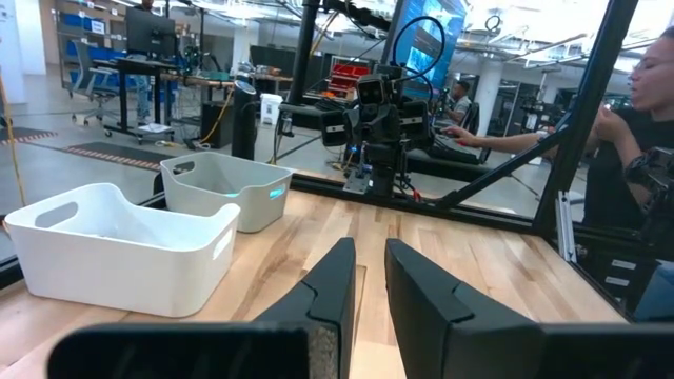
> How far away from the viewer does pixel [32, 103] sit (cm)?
438.3 cm
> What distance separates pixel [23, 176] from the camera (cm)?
267.8 cm
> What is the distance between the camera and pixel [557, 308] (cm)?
45.9 cm
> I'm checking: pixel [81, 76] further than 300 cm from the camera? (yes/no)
yes
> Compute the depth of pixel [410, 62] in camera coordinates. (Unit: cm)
107.5 cm
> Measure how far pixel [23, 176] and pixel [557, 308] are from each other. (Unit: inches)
141.3 in
